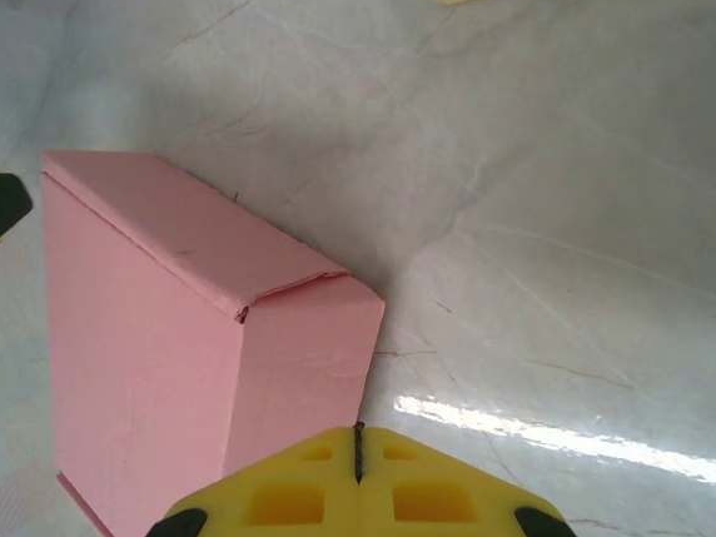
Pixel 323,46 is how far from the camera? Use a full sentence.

The range from the camera to pixel 323,46 is 5.3 inches.

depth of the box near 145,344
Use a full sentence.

The range from the camera to the box near 145,344 is 5.5 inches.

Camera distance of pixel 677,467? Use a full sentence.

The depth at pixel 677,467 is 4.3 inches.

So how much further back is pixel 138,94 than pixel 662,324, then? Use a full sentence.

The depth gap between pixel 662,324 and the farther pixel 138,94 is 3.2 inches.

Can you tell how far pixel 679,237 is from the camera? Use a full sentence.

The camera sees pixel 679,237 at a depth of 3.9 inches.

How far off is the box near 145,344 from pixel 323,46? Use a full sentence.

The box near 145,344 lies at a distance from pixel 323,46 of about 3.9 inches.

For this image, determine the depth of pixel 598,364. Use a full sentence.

The depth at pixel 598,364 is 4.5 inches.

